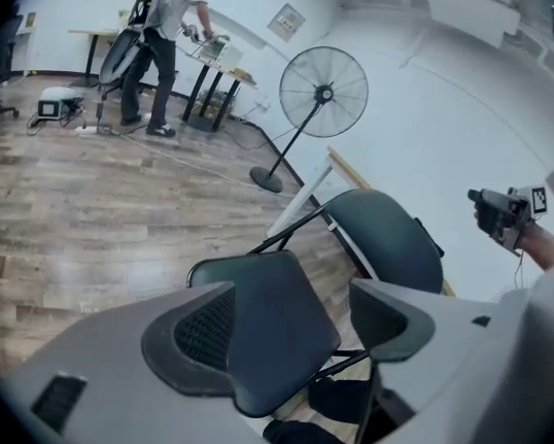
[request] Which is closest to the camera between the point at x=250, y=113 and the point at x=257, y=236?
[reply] point at x=257, y=236
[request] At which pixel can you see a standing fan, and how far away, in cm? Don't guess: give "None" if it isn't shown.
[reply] x=321, y=95, 101.8 centimetres
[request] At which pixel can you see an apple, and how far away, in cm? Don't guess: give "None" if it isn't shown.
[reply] None
